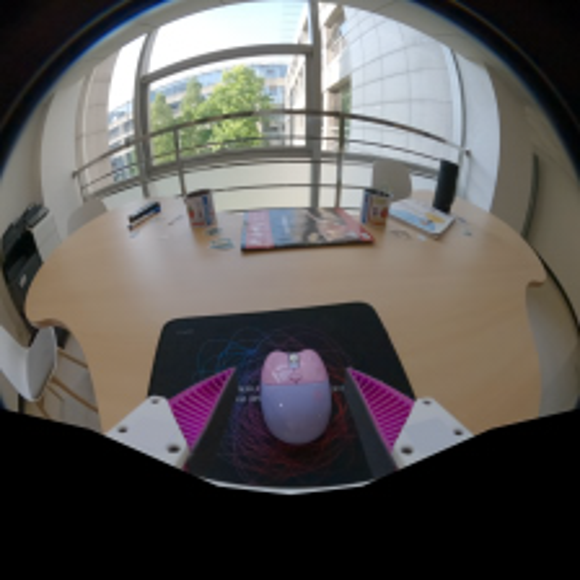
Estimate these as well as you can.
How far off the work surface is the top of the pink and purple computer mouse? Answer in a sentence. Measured up from the work surface, the highest point of the pink and purple computer mouse is at 44 mm.
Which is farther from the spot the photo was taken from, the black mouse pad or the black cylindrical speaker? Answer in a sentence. In this photo, of the black mouse pad and the black cylindrical speaker, the more distant one is the black cylindrical speaker.
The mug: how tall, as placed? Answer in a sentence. In this pose, the height of the mug is 83 mm.
